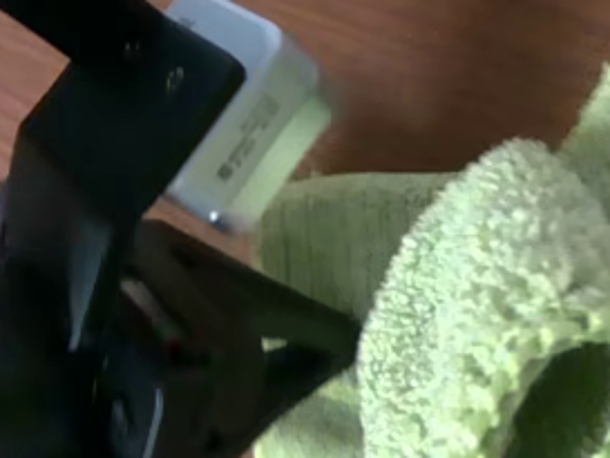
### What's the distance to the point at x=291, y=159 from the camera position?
17cm

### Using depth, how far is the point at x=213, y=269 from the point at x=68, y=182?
5cm

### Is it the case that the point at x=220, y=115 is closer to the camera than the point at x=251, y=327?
yes

